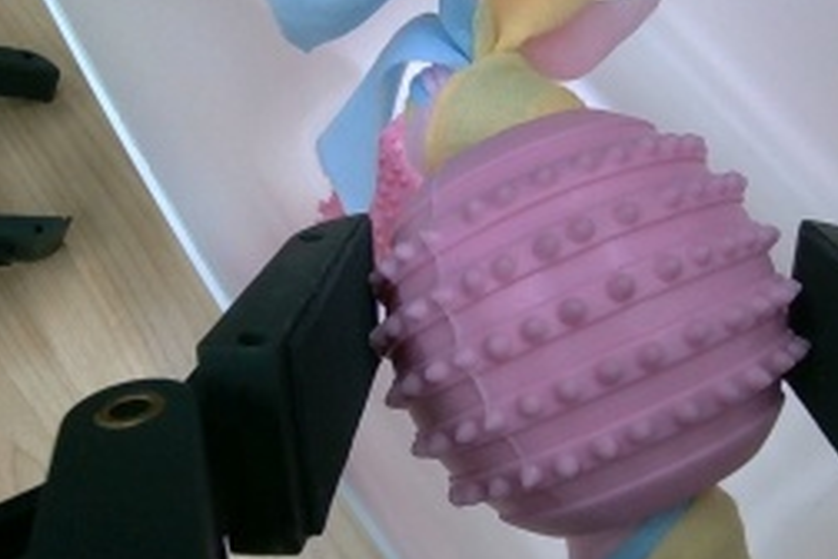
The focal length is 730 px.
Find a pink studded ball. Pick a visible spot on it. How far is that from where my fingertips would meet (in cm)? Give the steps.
Where the fingertips would meet: at (581, 288), depth: about 11.2 cm
Pink studded ball: at (586, 337), depth: about 7.9 cm
Forward = object depth - fingertip depth = 7.9 - 11.2 = -3.3 cm
Right of the fingertips: about -0.2 cm
Down from the fingertips: about 0.4 cm
Total distance = sqrt(forward^2 + right^2 + down^2) = sqrt((-3.3)^2 + (-0.2)^2 + 0.4^2) = 3.3 cm
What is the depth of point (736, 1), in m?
0.248
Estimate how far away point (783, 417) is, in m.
0.249
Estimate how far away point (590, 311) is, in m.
0.079
